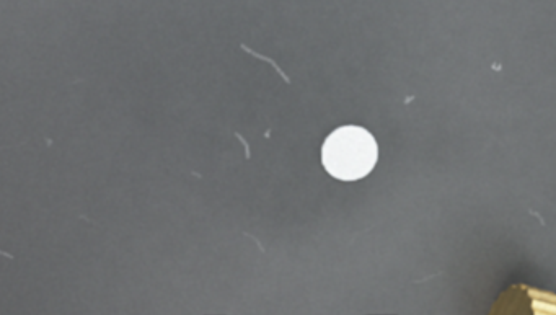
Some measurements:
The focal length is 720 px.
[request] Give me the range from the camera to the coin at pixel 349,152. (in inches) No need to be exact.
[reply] Approximately 10 inches
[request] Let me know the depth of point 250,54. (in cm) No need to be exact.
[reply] Approximately 24 centimeters
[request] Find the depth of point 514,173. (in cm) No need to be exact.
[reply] Approximately 26 centimeters
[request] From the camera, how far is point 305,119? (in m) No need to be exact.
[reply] Approximately 0.25 meters
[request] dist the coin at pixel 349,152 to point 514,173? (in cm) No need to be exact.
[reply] Approximately 6 centimeters
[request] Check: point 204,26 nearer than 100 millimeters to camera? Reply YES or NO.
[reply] NO
